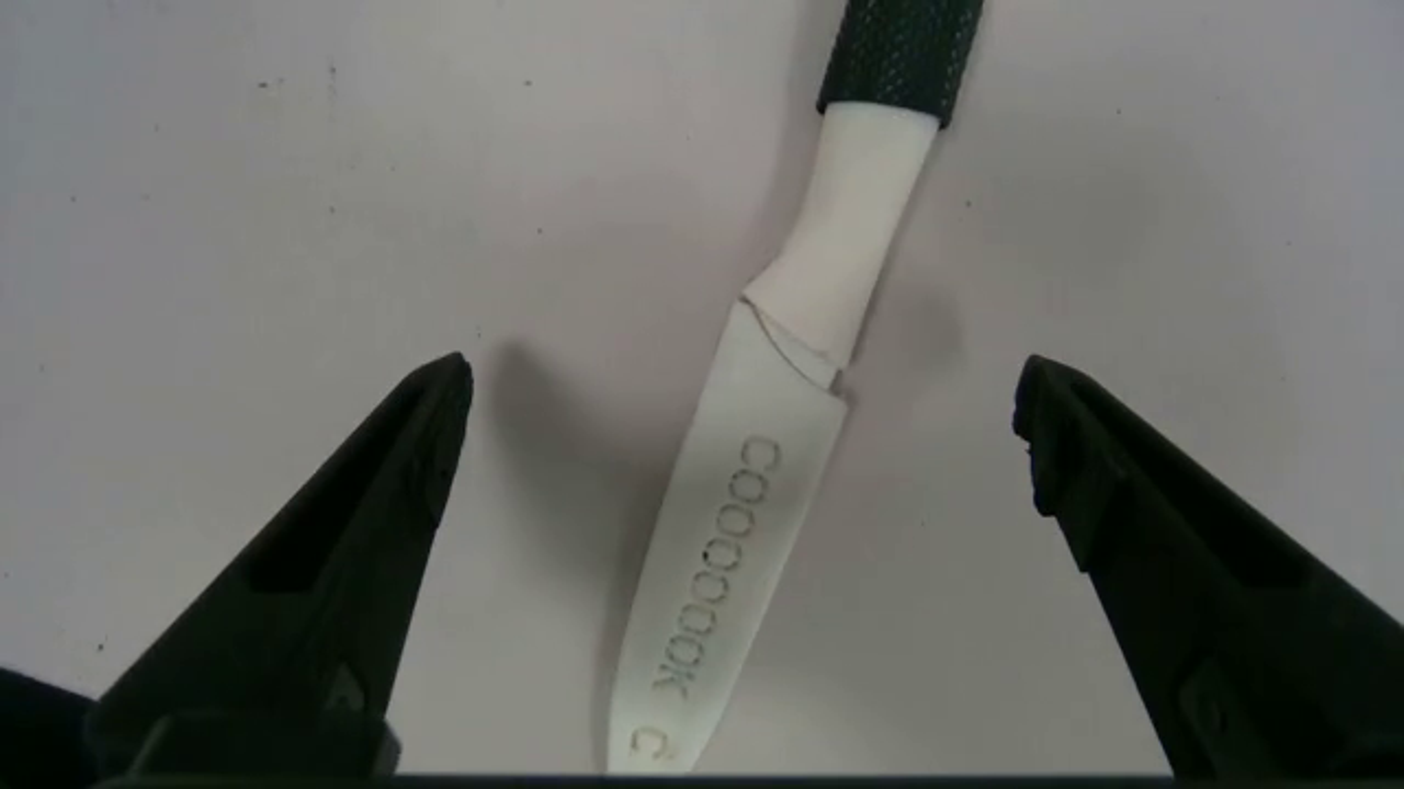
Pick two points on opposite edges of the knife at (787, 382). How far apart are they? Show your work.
Physical size: about 2.5 cm
Endpoints: (716, 357), (844, 403)
Size in the image = sqrt((844 - 716)^2 + (403 - 357)^2) = 136 px
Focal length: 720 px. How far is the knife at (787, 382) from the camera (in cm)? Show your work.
Depth = focal length * physical size / size in the image = 720 * 2.5 / 136 = 13.2 cm
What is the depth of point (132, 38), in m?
0.127
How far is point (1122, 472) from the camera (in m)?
0.090
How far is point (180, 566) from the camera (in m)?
0.148
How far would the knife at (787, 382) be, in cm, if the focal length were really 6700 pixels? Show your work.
Depth = focal length * physical size / size in the image = 6700 * 2.5 / 136 = 123.2 cm
